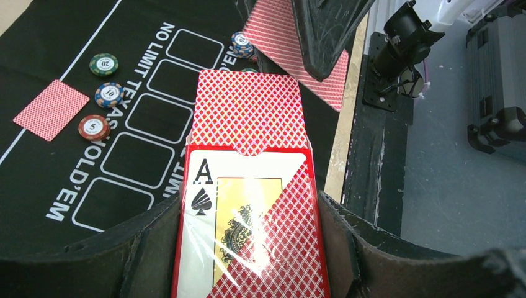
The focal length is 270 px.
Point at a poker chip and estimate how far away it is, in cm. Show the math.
Location: (105, 62)
Edge pixels: (89, 65), (118, 65)
Span in the image = 118 - 89 = 29 px
Physical span ~ 4.6 cm
Distance from the camera = focal length * physical span / span in the image = 270 * 4.6 / 29 = 42.8 cm
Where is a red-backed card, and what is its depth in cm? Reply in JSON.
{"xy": [44, 117], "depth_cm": 40.7}
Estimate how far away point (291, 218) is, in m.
0.120
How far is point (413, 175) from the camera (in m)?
0.496
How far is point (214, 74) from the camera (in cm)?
16.0
